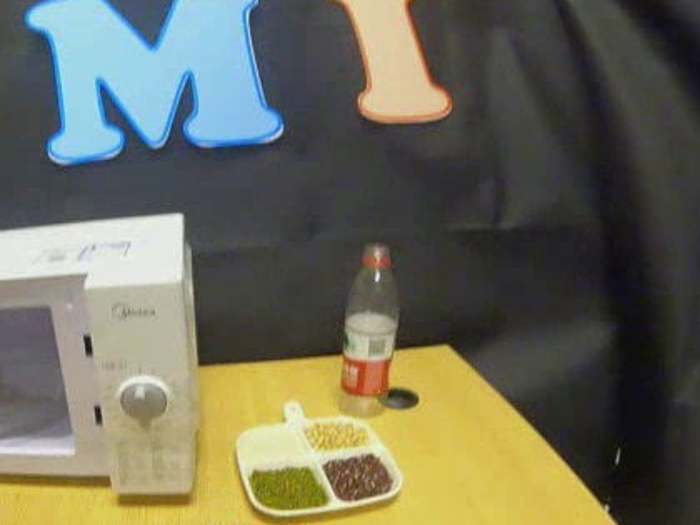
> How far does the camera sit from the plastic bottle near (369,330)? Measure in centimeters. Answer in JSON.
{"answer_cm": 63}
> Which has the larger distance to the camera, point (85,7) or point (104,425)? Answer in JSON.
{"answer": "point (85,7)"}
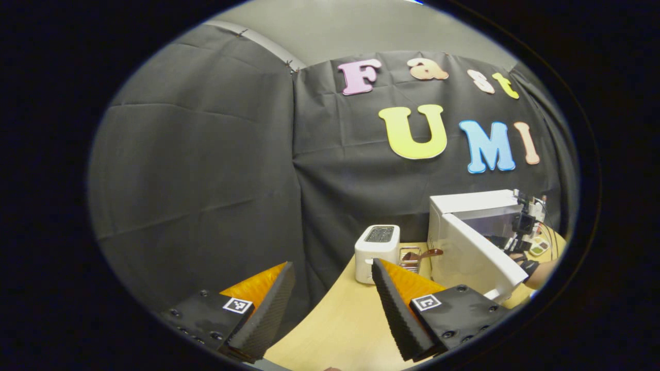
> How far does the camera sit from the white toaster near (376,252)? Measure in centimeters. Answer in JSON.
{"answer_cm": 46}
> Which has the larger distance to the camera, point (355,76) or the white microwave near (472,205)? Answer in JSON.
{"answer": "point (355,76)"}
